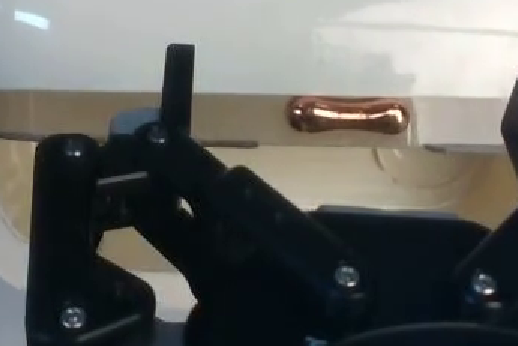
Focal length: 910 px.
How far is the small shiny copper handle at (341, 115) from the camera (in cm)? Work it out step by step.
Actual span ≈ 4.3 cm
Endpoints: (287, 114), (408, 117)
Apparent span = √((408 - 287)² + (117 - 114)²) = 121 px
Distance from the camera = focal length · actual span / apparent span = 910 · 4.3 / 121 = 32.3 cm
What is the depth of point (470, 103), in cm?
32.8
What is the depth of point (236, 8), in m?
0.321
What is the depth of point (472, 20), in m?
0.325
